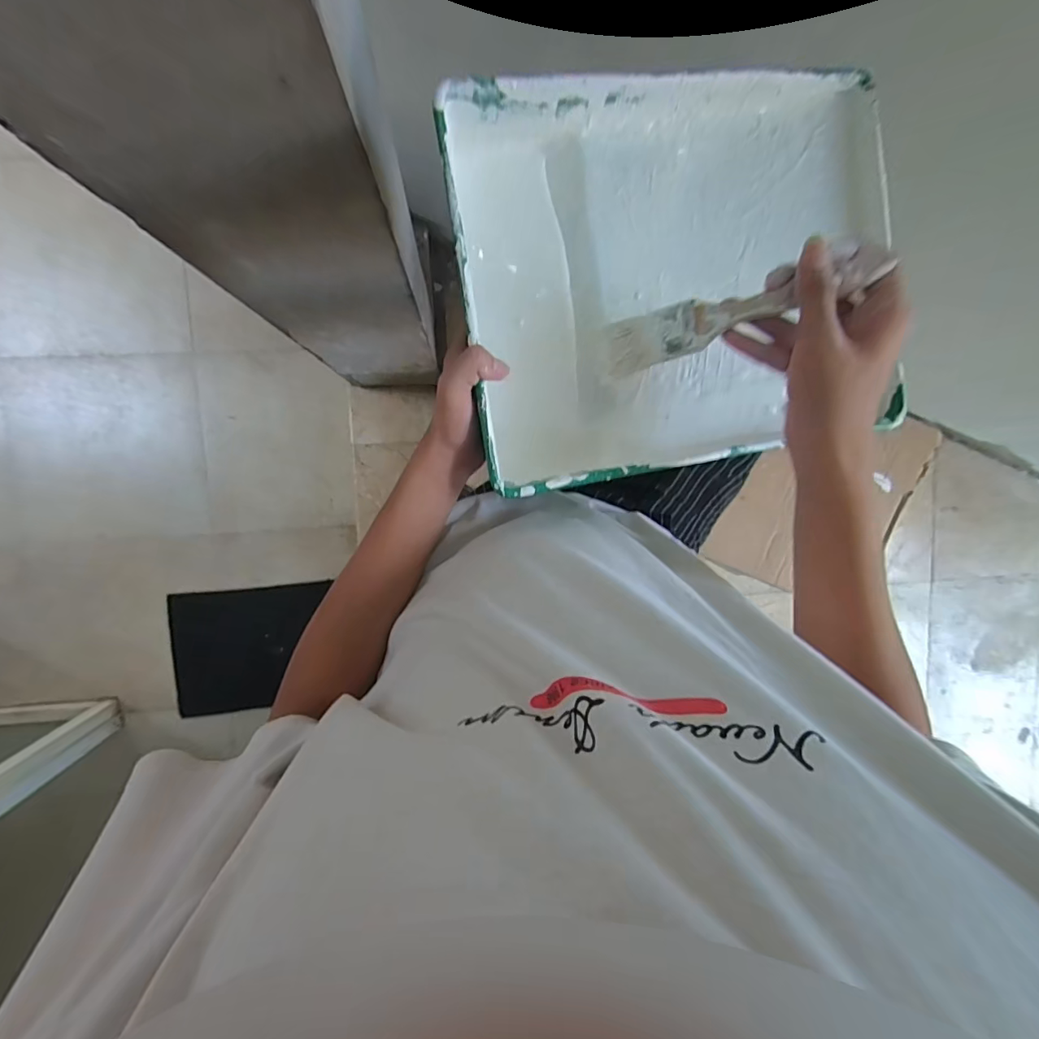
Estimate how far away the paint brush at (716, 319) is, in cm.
33.5
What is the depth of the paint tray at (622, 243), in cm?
39.1
